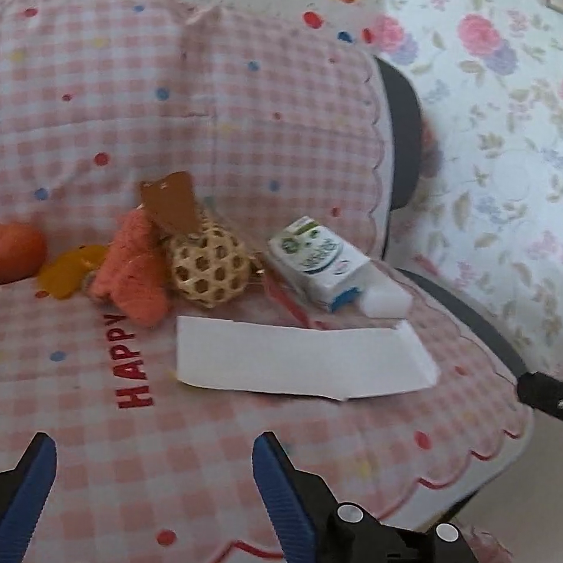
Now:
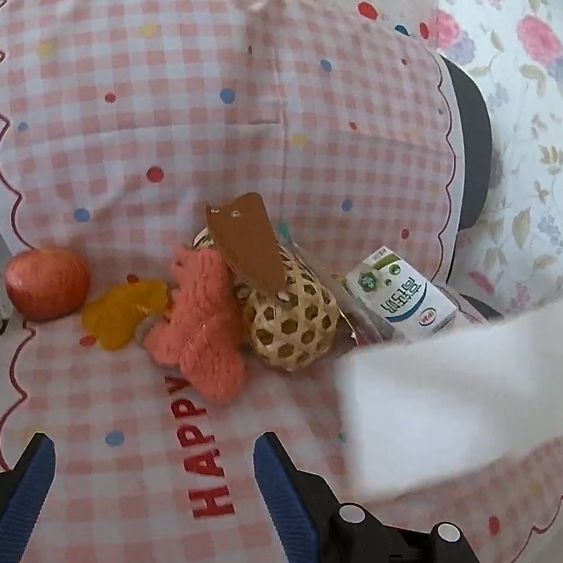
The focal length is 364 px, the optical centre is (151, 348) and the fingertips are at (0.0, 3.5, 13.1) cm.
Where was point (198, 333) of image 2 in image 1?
[124, 267]
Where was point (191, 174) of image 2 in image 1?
[132, 158]
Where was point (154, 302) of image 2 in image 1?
[97, 259]
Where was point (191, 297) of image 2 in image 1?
[120, 243]
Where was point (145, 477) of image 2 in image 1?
[80, 381]
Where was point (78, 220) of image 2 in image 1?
[38, 199]
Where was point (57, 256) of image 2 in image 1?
[19, 228]
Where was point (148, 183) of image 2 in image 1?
[96, 166]
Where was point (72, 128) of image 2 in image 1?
[35, 122]
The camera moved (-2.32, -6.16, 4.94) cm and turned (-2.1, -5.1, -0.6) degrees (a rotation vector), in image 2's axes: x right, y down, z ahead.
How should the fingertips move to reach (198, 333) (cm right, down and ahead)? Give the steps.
Match in image 1: (124, 267)
Lens distortion: small
Corrected for the turn = (124, 267) rotated by (2.1, 5.1, 0.6) degrees = (157, 253)
Parallax in y = 253 - 333 = -80 px
Pixels from centre = 253 - 348 = -95 px
Depth = (focal length * move down - pixels from centre * move ahead) / parallax = (364 * (-6.16) - (-95) * 4.94) / (-80) = (-2242.24 - (-469.3)) / (-80) = -1772.94 / (-80) = 22.2 cm
Right of the camera = (x - centre x) * depth / focal length = (198 - 151) * 22.2 / 364 = 2.9 cm
Down from the camera = (y - centre y) * depth / focal length = (333 - 348) * 22.2 / 364 = -0.9 cm
From the fingertips = (right, down, depth) - fingertips = (2.9, -0.9, 22.2) - (0.0, 3.5, 13.1) = (2.9, -4.4, 9.1) cm
If I closed now, would that point be between the fingertips? no
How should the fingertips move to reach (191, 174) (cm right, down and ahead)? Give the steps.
Match in image 1: (132, 158)
Lens distortion: too large to triangulate
Estimated depth ≈ 29.5 cm
Right of the camera ≈ 3.5 cm
Down from the camera ≈ -15.4 cm
From the fingertips = (right, down, depth) - fingertips = (3.5, -15.4, 29.5) - (0.0, 3.5, 13.1) = (3.5, -18.9, 16.4) cm
If I closed now, would that point be between the fingertips? no
